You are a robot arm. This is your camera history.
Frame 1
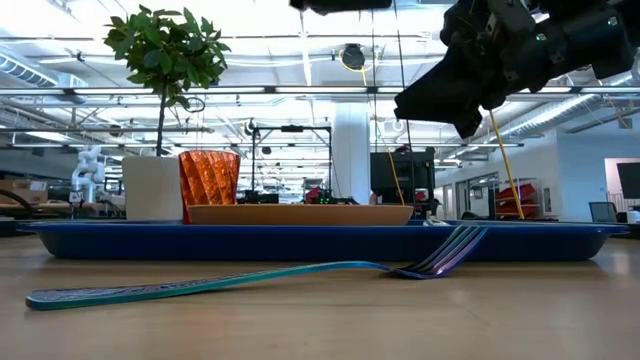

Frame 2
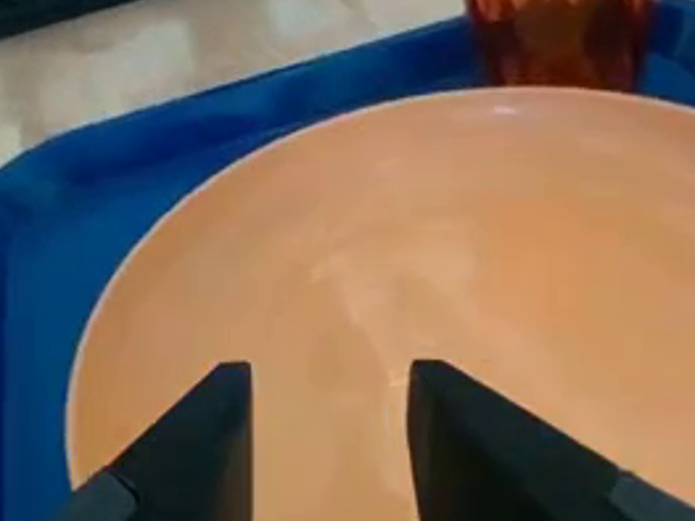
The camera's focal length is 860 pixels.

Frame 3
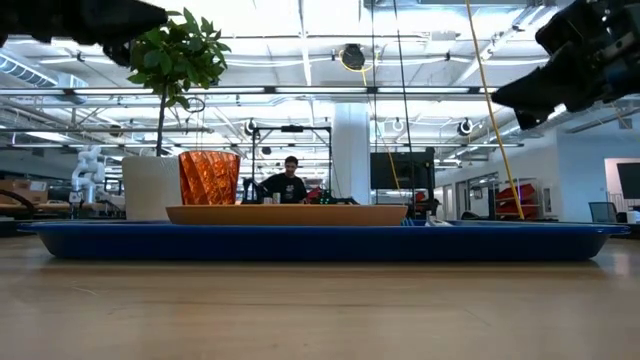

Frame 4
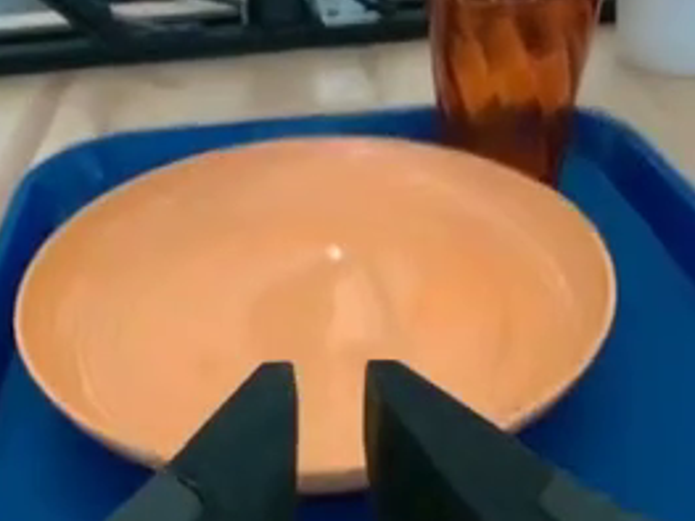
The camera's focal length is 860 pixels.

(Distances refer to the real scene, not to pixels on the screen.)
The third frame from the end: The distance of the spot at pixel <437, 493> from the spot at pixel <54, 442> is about 22 centimeters.
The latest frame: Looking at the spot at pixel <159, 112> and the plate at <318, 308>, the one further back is the spot at pixel <159, 112>.
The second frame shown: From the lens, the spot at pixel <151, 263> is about 30 centimeters away.
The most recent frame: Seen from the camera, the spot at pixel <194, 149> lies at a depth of 52 centimeters.
